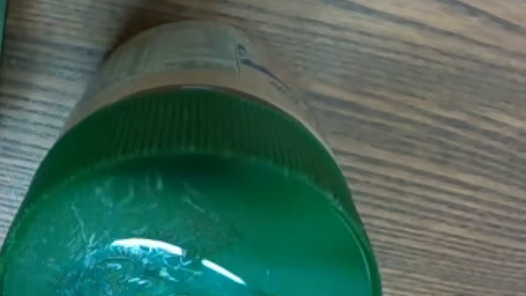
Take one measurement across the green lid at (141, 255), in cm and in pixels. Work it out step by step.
True span ≈ 5.9 cm
Opposite edges: (0, 255), (372, 255)
Span in the image = 372 − 0 = 372 px
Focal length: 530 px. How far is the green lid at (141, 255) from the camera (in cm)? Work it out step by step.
Depth = focal length × true span / span in the image = 530 × 5.9 / 372 = 8.4 cm
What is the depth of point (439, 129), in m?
0.17
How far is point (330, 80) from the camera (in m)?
0.16
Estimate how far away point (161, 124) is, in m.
0.08
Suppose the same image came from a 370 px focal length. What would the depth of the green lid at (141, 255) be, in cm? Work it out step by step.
Depth = focal length × true span / span in the image = 370 × 5.9 / 372 = 5.9 cm
